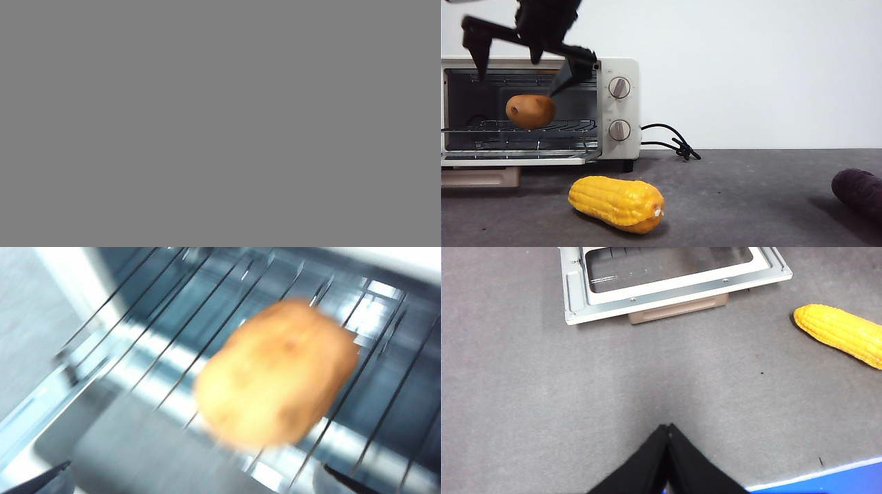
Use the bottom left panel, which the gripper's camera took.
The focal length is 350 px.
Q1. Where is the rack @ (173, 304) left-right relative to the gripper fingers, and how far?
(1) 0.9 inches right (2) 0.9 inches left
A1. 2

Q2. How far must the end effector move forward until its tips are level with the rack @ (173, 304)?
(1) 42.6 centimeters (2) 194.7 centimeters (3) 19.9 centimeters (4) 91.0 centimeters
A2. 3

